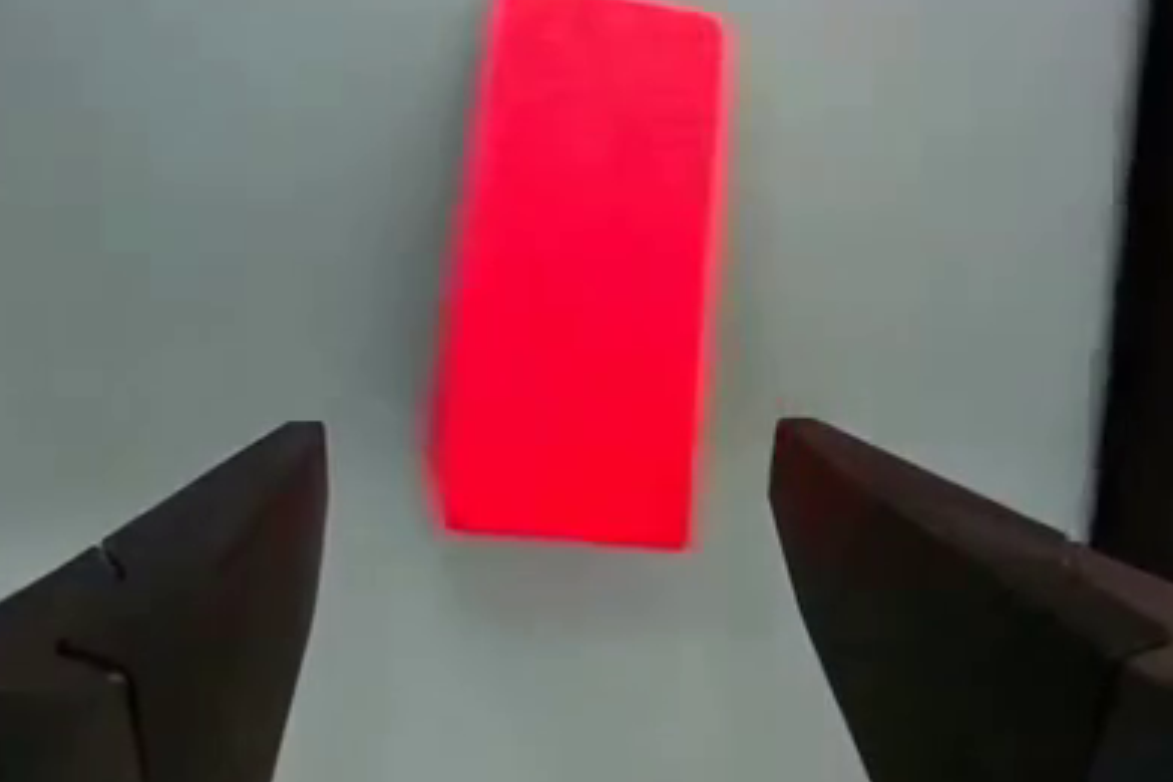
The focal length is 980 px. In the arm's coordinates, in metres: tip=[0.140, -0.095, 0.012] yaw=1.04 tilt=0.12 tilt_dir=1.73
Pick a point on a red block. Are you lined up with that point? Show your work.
Red block: at (575, 266)
Where the gripper would land: (557, 421)
Gap right in the image ≈ 0.003 m
Gap up in the image ≈ 0.019 m
Image right, in the arm's axes = (cos(yaw), sin(yaw)) = (cos(1.04), sin(1.04)) = (0.506, 0.862)
Image up, in the arm's axes = (-sin(yaw), cos(yaw)) = (-0.862, 0.506)
Move = gap right * image right + gap up * image up = 0.003 * (0.506, 0.862) + 0.019 * (-0.862, 0.506) = (-0.015, 0.012) m
New position = tip + move = (0.140, -0.095) + (-0.015, 0.012) = (0.125, -0.083) m
Length of the move = sqrt((-0.015)^2 + 0.012^2) = 0.019 m
Lined up (within 0.02 m)? 0.019 < 0.02, so yes
